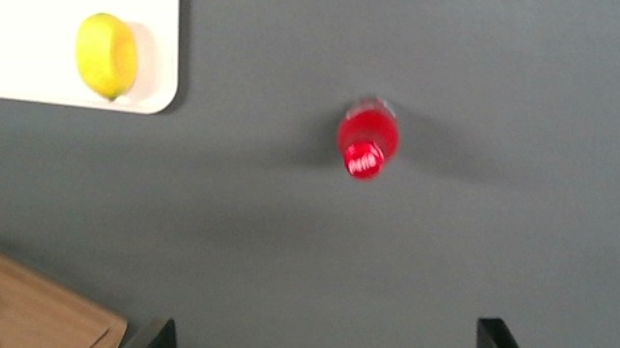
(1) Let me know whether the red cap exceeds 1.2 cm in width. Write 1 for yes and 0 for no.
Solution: 1
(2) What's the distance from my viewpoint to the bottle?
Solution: It's roughly 37.8 cm from the lens.
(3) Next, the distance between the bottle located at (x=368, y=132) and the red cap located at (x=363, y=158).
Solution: I'd say 3.1 cm.
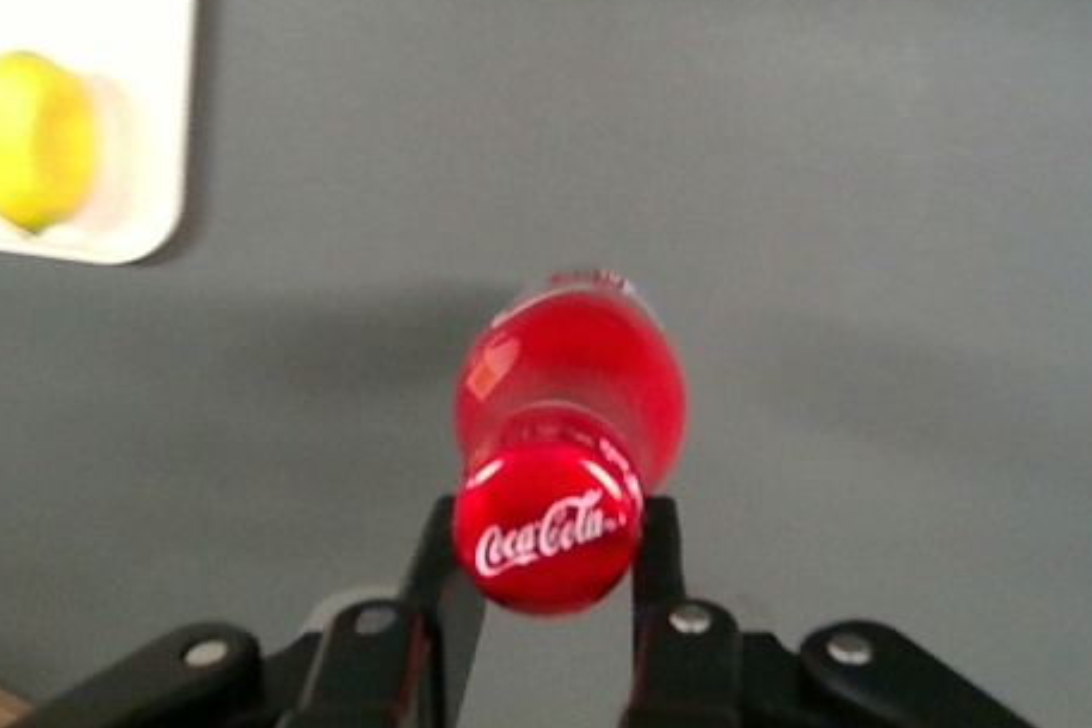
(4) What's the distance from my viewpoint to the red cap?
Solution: It's roughly 12.8 cm from the lens.
